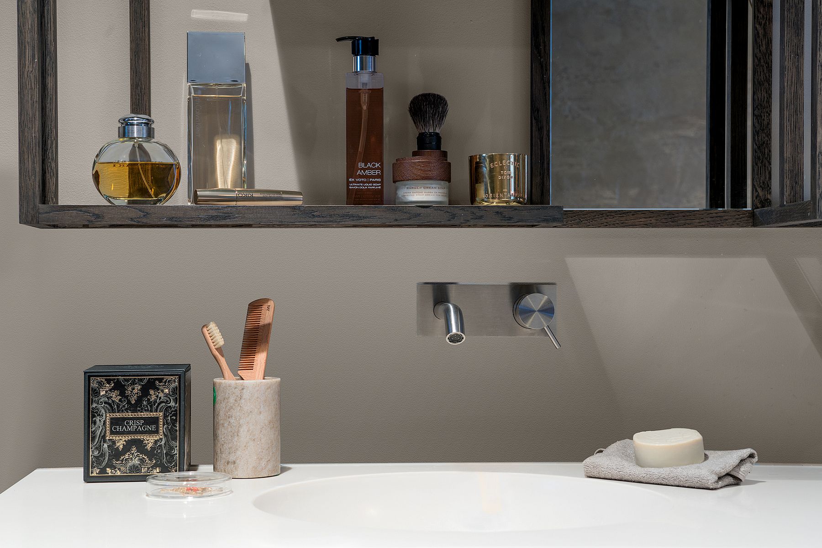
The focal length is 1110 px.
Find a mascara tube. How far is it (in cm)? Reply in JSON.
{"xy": [245, 197], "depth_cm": 117.7}
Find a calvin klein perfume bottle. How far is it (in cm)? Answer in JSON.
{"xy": [216, 111], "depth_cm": 124.0}
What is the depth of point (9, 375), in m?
1.303
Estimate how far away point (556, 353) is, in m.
1.327
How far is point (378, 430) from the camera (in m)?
1.327
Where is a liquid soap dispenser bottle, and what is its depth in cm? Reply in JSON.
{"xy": [363, 125], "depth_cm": 123.8}
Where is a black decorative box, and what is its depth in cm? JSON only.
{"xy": [135, 421], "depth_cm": 115.4}
